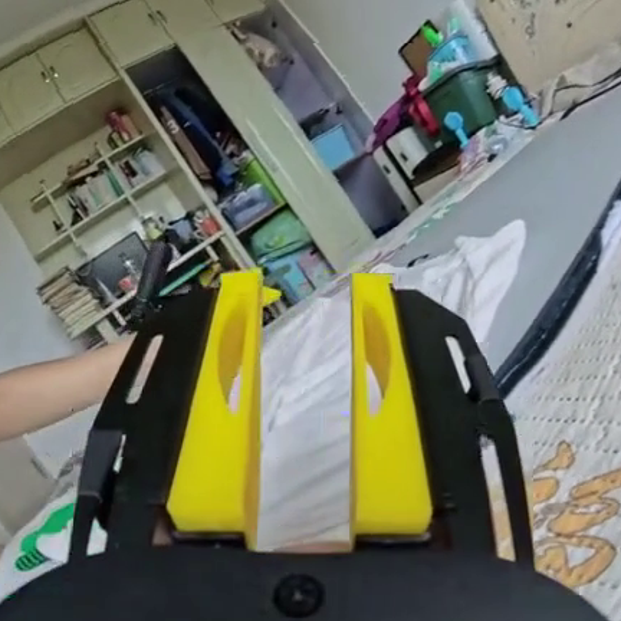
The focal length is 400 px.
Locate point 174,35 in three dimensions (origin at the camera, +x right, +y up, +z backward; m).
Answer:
(-1.019, 2.046, -2.486)

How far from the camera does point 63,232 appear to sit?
2737 millimetres

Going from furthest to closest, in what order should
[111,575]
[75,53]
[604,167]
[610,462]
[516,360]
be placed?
[75,53] → [604,167] → [516,360] → [610,462] → [111,575]

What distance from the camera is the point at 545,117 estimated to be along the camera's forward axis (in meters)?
1.259

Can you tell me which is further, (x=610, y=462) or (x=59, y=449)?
(x=59, y=449)

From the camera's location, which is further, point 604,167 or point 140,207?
point 140,207

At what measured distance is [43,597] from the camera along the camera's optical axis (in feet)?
0.137

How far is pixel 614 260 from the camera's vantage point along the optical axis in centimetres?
24.1

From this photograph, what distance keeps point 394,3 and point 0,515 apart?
12.900ft

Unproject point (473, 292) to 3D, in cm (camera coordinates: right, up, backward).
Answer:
(12.6, 1.3, -29.6)

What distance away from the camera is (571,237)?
0.975 ft

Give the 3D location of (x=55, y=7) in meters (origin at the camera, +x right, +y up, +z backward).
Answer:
(-1.898, 2.206, -2.095)

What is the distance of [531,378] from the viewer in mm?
208

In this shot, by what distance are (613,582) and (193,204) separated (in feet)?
9.986

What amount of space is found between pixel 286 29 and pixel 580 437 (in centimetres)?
345.1

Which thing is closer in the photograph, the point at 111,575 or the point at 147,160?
the point at 111,575

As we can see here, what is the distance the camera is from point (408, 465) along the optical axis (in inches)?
2.68

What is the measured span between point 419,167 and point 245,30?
6.614 ft

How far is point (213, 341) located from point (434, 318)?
54mm

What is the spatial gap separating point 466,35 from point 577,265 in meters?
2.073

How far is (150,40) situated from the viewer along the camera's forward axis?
243.0cm

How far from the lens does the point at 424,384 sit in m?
0.082

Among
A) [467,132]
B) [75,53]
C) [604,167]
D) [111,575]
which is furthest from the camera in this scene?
[75,53]
